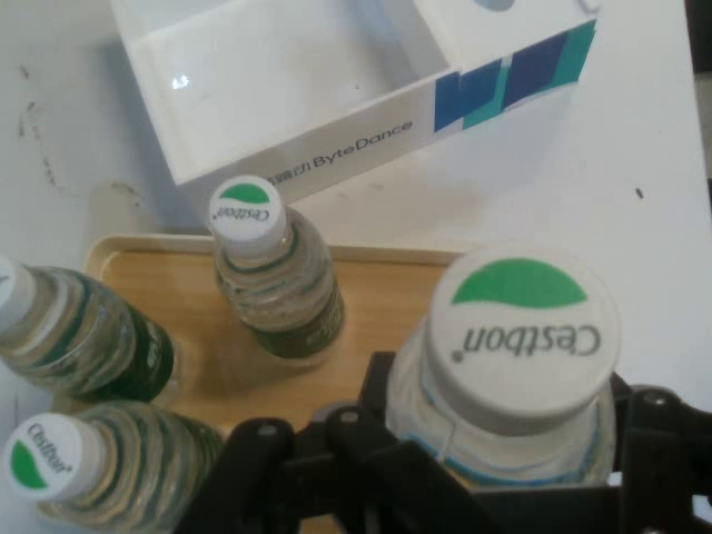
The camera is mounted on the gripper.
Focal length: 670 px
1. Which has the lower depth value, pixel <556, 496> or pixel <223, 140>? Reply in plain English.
Pixel <556, 496> is nearer.
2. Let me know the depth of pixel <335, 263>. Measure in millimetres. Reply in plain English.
It's roughly 477 mm from the lens.
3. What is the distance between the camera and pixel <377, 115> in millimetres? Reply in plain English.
447 mm or so.
